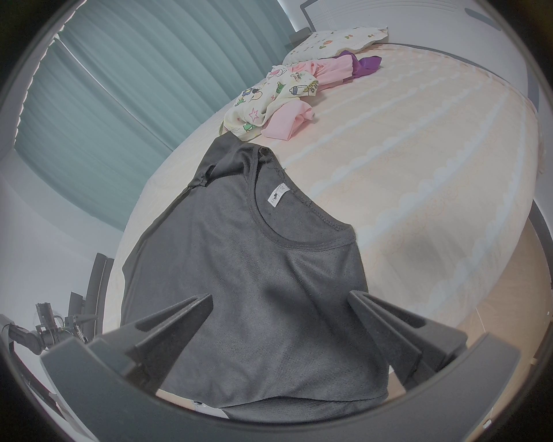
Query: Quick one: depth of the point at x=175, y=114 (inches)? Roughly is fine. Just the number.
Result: 42
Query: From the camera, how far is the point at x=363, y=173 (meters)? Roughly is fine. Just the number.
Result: 0.15
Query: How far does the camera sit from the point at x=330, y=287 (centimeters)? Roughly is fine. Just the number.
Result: 11
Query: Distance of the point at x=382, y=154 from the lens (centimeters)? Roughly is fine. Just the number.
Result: 15
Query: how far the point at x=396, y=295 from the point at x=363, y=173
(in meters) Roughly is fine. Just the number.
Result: 0.12
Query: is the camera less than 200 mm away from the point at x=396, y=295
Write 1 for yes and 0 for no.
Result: 1
